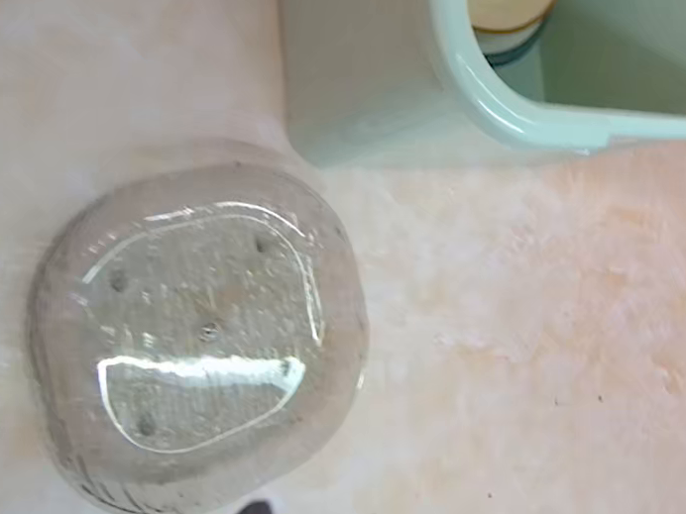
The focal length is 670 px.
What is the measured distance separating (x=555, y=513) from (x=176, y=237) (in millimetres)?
295

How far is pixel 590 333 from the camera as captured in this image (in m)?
0.487

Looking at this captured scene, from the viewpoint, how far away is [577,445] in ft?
1.551

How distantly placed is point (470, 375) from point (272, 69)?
213mm

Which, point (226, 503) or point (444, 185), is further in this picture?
point (444, 185)

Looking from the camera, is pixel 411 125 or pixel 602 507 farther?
pixel 602 507

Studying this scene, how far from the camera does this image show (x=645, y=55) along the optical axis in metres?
0.403

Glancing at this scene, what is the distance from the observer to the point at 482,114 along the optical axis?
0.223 metres

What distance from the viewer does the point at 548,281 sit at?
0.475 m

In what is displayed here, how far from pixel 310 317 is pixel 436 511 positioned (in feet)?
0.440

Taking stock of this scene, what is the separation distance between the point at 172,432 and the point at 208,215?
97mm

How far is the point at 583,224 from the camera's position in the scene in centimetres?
49.5

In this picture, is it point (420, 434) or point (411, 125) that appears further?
point (420, 434)

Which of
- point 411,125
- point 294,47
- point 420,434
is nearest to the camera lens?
point 411,125

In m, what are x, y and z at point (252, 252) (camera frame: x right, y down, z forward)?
(-0.042, -0.005, 0.386)

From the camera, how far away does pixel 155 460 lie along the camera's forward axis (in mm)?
362

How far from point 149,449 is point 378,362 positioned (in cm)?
11.7

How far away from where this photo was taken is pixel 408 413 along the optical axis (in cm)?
41.7

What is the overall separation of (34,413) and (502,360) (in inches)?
9.80

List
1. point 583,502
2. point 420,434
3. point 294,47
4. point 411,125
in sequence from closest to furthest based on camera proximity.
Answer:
point 411,125
point 294,47
point 420,434
point 583,502

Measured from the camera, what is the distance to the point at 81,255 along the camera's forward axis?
1.162 ft

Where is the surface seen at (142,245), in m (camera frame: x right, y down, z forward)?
(-0.087, -0.008, 0.365)

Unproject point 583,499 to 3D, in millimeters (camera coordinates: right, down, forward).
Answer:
(170, 162, 470)
